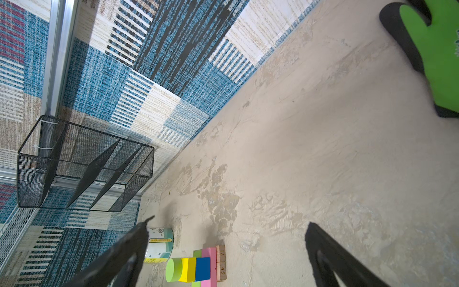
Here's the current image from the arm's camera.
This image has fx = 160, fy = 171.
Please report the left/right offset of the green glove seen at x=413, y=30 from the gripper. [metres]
Right by 0.215 m.
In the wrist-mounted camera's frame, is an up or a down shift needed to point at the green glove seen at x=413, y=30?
Up.
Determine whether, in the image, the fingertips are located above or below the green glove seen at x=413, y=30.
Below.
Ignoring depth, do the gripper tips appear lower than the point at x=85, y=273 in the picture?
No.
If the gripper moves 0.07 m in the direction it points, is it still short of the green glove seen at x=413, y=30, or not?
Yes.
